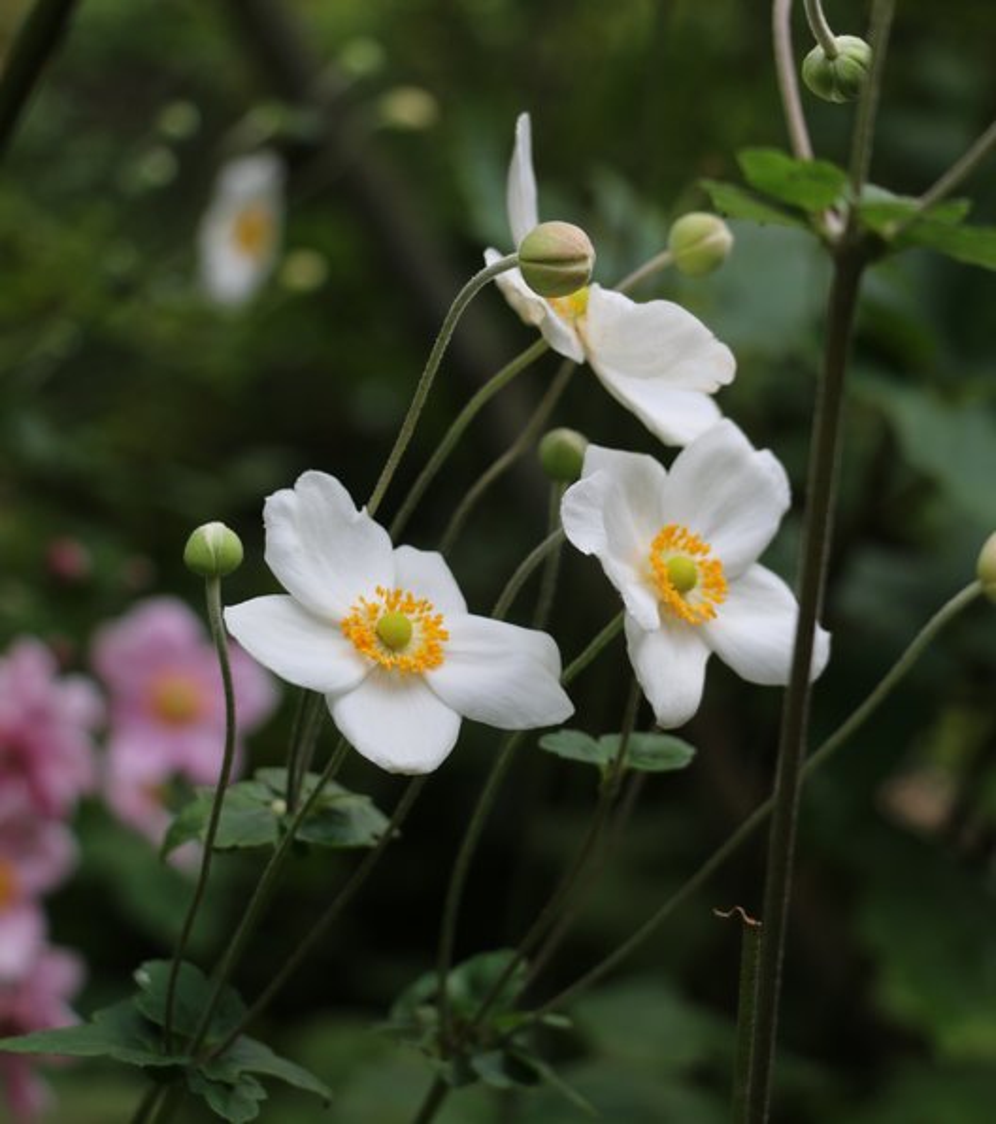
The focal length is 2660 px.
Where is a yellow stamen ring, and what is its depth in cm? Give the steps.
Location: (397, 630)
Opposite edges: (349, 611), (442, 649)
Apparent span = sqrt((442 - 349)^2 + (649 - 611)^2) = 100 px
True span: about 2.1 cm
Distance = focal length * true span / apparent span = 2660 * 2.1 / 100 = 55.9 cm
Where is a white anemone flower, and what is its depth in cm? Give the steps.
Location: (387, 634)
Opposite edges: (266, 547), (527, 728)
Apparent span = sqrt((527 - 266)^2 + (728 - 547)^2) = 318 px
True span: about 6.5 cm
Distance = focal length * true span / apparent span = 2660 * 6.5 / 318 = 54.4 cm
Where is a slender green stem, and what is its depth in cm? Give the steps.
Location: (215, 804)
Opposite edges: (166, 1049), (219, 581)
Apparent span = sqrt((219 - 166)^2 + (1049 - 581)^2) = 471 px
True span: about 9.3 cm
Distance = focal length * true span / apparent span = 2660 * 9.3 / 471 = 52.5 cm
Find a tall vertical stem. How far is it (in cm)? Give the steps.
Location: (800, 664)
Opposite edges: (755, 1117), (846, 234)
Apparent span = sqrt((846 - 755)^2 + (1117 - 234)^2) = 888 px
True span: about 16.2 cm
Distance = focal length * true span / apparent span = 2660 * 16.2 / 888 = 48.5 cm
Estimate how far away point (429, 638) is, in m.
0.555
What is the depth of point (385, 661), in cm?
54.5
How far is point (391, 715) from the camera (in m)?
0.542
